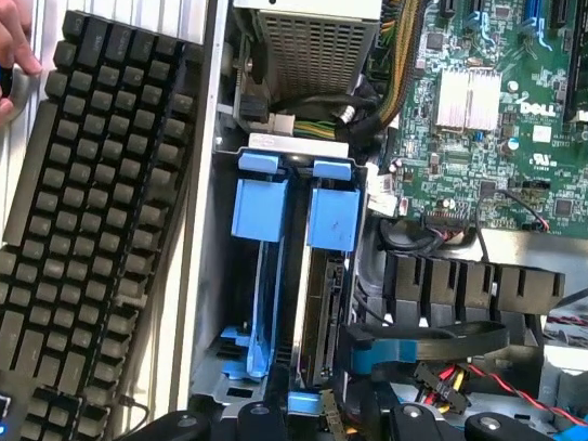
**So which is further, the disk at 324,315 or the surface at 41,39?**
Farther: the surface at 41,39

**So which is further, the surface at 349,81 or the surface at 511,43?**
Farther: the surface at 511,43

**how far away is the surface at 51,133 from the camera in this shot**
Depth: 32.6cm.

**Where along the depth axis is the surface at 127,348, counting from the camera?**
34.0cm, roughly.

**Estimate, in the real 3D scene, the distance from the surface at 51,133 to the disk at 324,315.**
Just about 26.3cm.

**From the camera, how far is the surface at 115,381?**
Somewhere near 33.8cm.

**camera to the surface at 59,288 distance pls**
The surface at 59,288 sits about 33.3cm away.

**How far apart are the surface at 349,81 and the surface at 127,348 in real space, point to point?**
Approximately 26.4cm.

